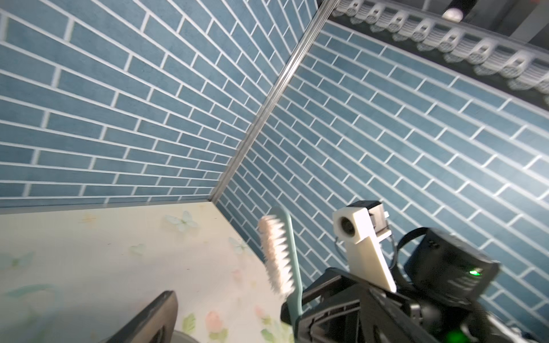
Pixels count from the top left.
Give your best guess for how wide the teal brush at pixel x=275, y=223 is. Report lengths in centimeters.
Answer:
2.5
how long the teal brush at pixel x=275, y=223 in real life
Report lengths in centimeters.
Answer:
9.5
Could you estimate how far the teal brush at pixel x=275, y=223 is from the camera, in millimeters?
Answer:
150
